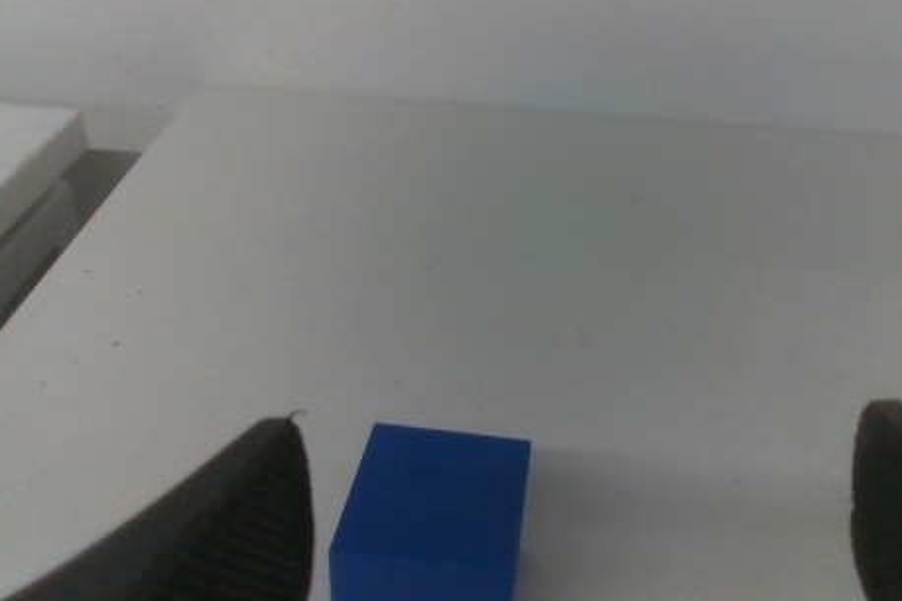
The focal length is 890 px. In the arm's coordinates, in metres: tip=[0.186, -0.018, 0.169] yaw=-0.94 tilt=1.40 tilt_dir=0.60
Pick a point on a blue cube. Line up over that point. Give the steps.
Blue cube: at (430, 513)
Going straight down, the gripper lands: below the image
Offset right in the image ~ -0.025 m
Offset up in the image ~ 0.093 m
Image right, in the arm's axes = (cos(yaw), sin(yaw)) = (cos(-0.94), sin(-0.94)) = (0.590, -0.808)
Image up, in the arm's axes = (-sin(yaw), cos(yaw)) = (0.808, 0.590)
Move = offset right * image right + offset up * image up = -0.025 * (0.590, -0.808) + 0.093 * (0.808, 0.590) = (0.060, 0.075) m
New position = tip + move = (0.186, -0.018) + (0.060, 0.075) = (0.246, 0.057) m
Length of the move = sqrt(0.060**2 + 0.075**2) = 0.096 m
Lined up before the move (within 0.02 m)? 0.096 >= 0.02, so no
